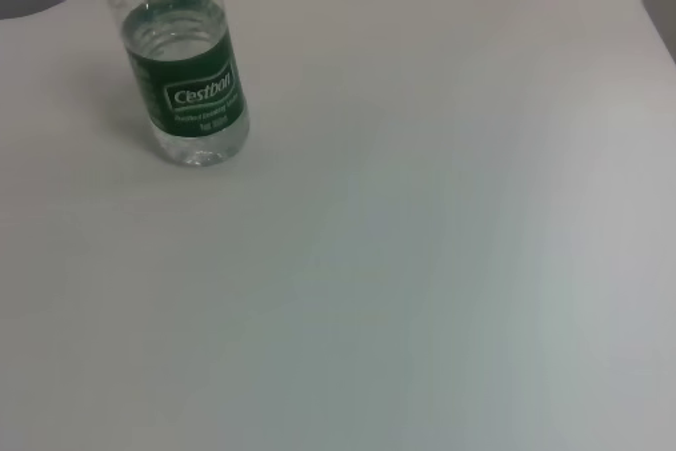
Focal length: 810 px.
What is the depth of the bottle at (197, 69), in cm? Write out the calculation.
Real size ≈ 5.5 cm
Edges: (138, 89), (235, 57)
Size in pixels = √((235 − 138)² + (89 − 57)²) = 102 px
Depth = focal length × real size / size in pixels = 810 × 5.5 / 102 = 43.7 cm
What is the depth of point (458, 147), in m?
0.509
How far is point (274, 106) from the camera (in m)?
0.521
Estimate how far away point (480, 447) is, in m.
0.380
